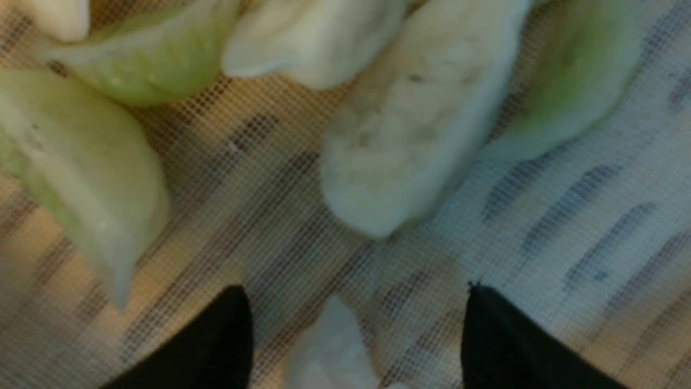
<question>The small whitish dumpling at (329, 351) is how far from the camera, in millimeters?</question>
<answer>119</answer>
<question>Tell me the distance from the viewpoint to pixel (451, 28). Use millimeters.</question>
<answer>95</answer>
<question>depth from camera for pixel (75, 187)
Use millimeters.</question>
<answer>92</answer>
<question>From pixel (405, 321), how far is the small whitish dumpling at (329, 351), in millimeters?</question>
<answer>20</answer>
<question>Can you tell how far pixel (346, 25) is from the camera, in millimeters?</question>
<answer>92</answer>
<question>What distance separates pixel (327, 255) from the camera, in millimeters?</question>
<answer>118</answer>
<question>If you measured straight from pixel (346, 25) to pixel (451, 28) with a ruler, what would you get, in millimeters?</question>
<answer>21</answer>
